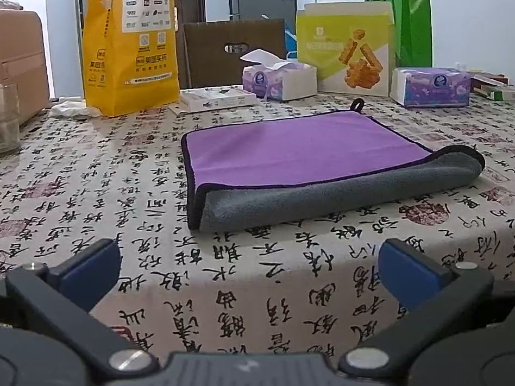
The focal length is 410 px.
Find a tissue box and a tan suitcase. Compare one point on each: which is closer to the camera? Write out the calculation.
Tissue box: pixel (284, 80), depth ~ 78.7 cm
Tan suitcase: pixel (0, 44), depth ~ 60.2 cm
Depths: 60.2 < 78.7
Closer: tan suitcase
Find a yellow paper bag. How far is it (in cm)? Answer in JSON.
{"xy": [130, 44], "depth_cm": 73.0}
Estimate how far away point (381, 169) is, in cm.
41.7
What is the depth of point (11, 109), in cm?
56.4
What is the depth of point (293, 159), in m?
0.466
